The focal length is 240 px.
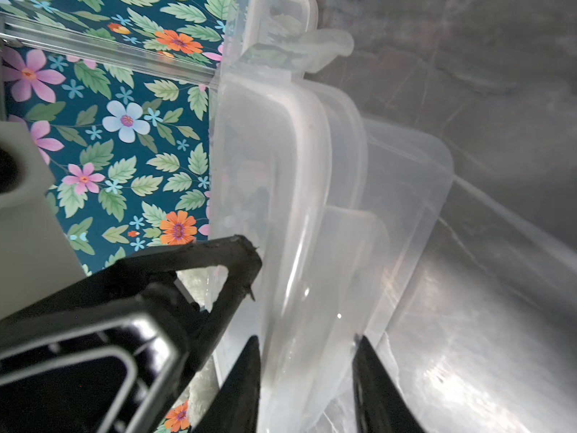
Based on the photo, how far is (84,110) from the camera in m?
0.56

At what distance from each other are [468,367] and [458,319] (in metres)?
0.02

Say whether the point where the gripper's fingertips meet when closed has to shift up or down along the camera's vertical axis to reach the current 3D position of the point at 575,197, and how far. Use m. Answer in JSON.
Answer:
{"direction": "up", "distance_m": 0.054}

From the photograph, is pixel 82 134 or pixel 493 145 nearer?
pixel 493 145

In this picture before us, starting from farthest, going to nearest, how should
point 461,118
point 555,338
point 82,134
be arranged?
point 82,134 → point 461,118 → point 555,338

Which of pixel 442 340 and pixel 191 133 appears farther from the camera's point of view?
pixel 191 133

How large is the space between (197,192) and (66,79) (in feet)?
1.13

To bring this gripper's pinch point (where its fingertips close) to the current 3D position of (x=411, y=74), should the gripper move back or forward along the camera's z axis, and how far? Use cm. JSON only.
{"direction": "forward", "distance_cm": 2.1}

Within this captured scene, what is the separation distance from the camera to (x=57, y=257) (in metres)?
0.11

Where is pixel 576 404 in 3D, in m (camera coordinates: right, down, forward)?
(0.091, 0.056, 0.074)

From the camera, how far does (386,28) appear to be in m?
0.13

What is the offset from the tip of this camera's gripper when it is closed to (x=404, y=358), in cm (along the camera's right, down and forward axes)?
(5.8, 2.2, 3.2)

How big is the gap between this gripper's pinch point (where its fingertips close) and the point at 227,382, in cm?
3.2

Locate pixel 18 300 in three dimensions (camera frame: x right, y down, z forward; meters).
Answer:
(-0.099, 0.029, 0.093)

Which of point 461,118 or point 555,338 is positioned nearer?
point 555,338

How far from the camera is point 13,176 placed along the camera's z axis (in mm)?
95

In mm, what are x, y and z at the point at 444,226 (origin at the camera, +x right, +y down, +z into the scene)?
(71, 4, 107)

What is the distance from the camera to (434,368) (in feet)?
0.38

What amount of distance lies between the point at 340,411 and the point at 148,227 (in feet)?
2.06

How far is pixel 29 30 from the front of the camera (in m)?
0.48

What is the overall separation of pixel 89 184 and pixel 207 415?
0.69 m

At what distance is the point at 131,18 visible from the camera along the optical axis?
441mm

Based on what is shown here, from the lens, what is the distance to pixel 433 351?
0.374 ft

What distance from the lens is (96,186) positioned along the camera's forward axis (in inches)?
23.06

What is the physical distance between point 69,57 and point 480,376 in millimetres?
798

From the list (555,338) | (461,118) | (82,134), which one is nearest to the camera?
(555,338)

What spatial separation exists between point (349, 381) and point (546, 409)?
0.11m
